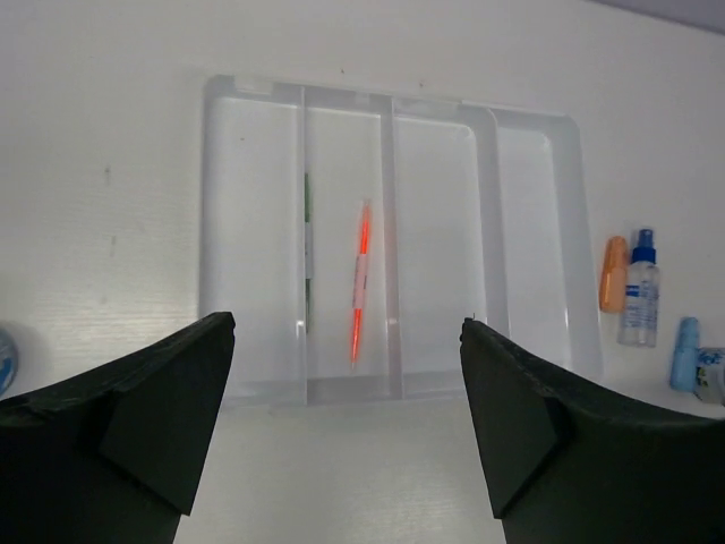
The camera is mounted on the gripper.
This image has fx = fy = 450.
The z-distance from the camera to the orange pen located at (360, 272) is 39.5 centimeters.
The thin green pen located at (307, 215) lies at roughly 38.5 centimeters from the camera.
The distance between the lens and the spot at (71, 486) is 6.9 centimeters.
The camera's distance to the orange capsule located at (613, 274) comes out to 47.1 centimeters.
Of the white tray located at (255, 227) and the bottle located at (641, 289), the one in front from the camera's view is the white tray.
From the viewpoint of this photo, the counter located at (113, 136) is 35.1 centimeters away.
